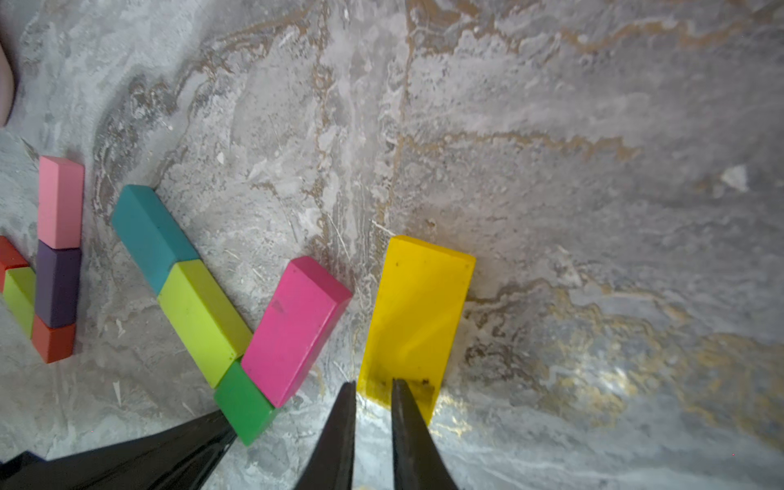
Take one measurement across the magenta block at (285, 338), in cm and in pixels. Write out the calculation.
Actual size: about 6.3 cm
Endpoints: (257, 387), (326, 270)
Apparent size = sqrt((326 - 257)^2 + (387 - 270)^2) = 136 px
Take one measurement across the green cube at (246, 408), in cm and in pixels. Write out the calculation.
Actual size: about 3.2 cm
Endpoints: (223, 376), (263, 431)
Apparent size = sqrt((263 - 223)^2 + (431 - 376)^2) = 68 px
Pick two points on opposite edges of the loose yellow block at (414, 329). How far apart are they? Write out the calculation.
Actual size: about 3.1 cm
Endpoints: (372, 318), (453, 340)
Apparent size = sqrt((453 - 372)^2 + (340 - 318)^2) = 84 px
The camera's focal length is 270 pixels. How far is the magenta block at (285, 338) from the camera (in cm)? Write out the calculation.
Depth = focal length * actual size / apparent size = 270 * 6.3 / 136 = 12.5 cm
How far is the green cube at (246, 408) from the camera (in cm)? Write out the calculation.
Depth = focal length * actual size / apparent size = 270 * 3.2 / 68 = 12.7 cm
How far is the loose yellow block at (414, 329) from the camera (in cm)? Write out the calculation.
Depth = focal length * actual size / apparent size = 270 * 3.1 / 84 = 10.0 cm
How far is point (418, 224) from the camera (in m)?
0.111
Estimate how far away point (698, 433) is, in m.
0.082
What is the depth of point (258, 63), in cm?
13.7
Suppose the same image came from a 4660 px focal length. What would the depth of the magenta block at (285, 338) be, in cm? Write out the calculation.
Depth = focal length * actual size / apparent size = 4660 * 6.3 / 136 = 215.9 cm
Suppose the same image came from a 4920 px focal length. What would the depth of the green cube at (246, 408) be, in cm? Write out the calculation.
Depth = focal length * actual size / apparent size = 4920 * 3.2 / 68 = 231.5 cm
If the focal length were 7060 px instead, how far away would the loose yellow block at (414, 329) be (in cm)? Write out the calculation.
Depth = focal length * actual size / apparent size = 7060 * 3.1 / 84 = 260.5 cm
